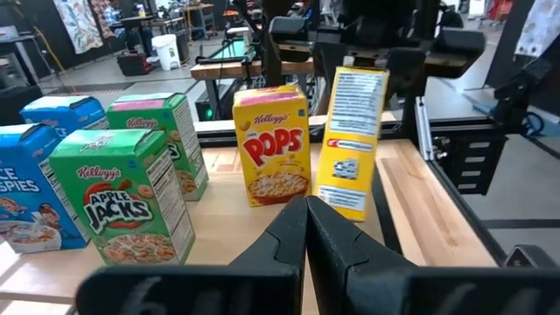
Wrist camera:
To get the green box at (111,164) to the blue cereal box at (41,227), which way does it have to go in the frame: down or up? Return JSON. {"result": "down"}
To get to the yellow box at (271,108) in this view, which way must the blue cereal box at (41,227) slide, left or right? Return JSON. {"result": "right"}
Is the yellow box at (271,108) less wide than 0.1 metres? Return JSON. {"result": true}
Which is it in the photo: is the green box at (111,164) to the left or to the right of the yellow box at (271,108)? Return JSON. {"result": "left"}
Down or up in the picture: which way must the green box at (111,164) go to end up at the yellow box at (271,108)? Return JSON. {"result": "up"}
